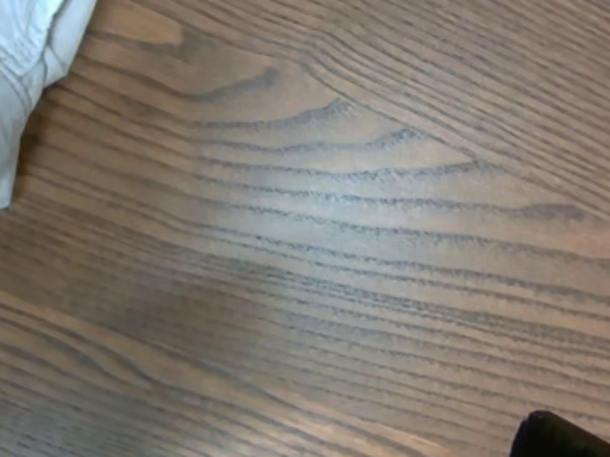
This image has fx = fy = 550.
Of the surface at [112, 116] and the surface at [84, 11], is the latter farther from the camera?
No

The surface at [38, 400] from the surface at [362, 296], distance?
The estimated distance from the surface at [362, 296] to the surface at [38, 400] is 0.137 m.

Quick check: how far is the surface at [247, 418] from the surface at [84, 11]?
In the real scene, the surface at [247, 418] and the surface at [84, 11] are separated by 0.165 m, point to point.

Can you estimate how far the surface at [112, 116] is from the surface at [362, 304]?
The surface at [362, 304] and the surface at [112, 116] are 0.127 m apart.

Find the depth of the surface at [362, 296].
The camera is separated from the surface at [362, 296] by 0.234 m.

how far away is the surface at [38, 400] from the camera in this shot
The estimated depth of the surface at [38, 400] from the camera is 0.209 m.

